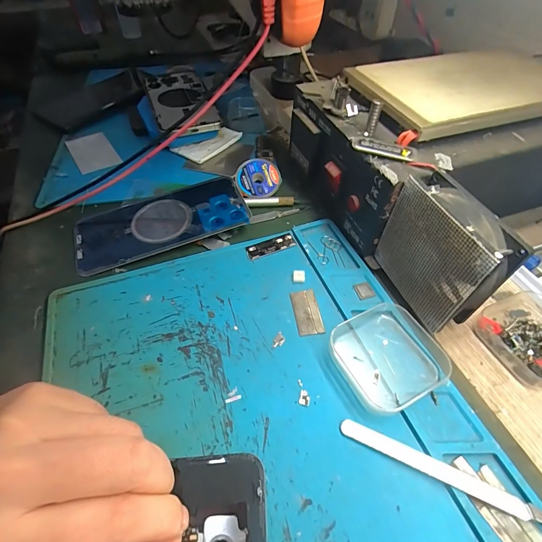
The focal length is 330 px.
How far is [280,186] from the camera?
342 mm

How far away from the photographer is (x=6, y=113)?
79.8 cm

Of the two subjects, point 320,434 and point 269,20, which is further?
point 269,20

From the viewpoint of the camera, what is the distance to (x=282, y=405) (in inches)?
8.11

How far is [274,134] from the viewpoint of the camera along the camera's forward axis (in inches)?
16.15

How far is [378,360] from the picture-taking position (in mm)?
221

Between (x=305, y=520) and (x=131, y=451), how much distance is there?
0.100m

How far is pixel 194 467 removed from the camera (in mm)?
184

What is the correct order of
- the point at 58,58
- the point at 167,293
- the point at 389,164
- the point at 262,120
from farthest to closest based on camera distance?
the point at 58,58 > the point at 262,120 > the point at 167,293 > the point at 389,164

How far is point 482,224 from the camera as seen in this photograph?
0.627 feet

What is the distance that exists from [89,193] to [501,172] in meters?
0.346

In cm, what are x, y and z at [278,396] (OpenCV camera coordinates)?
(0.5, 8.0, 21.0)

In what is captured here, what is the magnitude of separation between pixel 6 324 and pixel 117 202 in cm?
14.6

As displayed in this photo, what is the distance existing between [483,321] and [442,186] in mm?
109

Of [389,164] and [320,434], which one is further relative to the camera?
[389,164]

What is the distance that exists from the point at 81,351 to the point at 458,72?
0.382m

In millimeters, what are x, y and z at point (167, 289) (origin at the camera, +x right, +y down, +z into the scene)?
(-83, 15, 263)

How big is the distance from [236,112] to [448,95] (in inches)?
10.18

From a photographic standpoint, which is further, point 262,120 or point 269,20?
point 262,120

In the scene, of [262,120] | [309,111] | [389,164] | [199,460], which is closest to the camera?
[199,460]

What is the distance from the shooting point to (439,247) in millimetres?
206

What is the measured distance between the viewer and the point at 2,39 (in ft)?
2.020

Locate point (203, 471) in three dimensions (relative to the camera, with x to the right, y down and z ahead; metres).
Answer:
(-0.038, 0.112, 0.182)
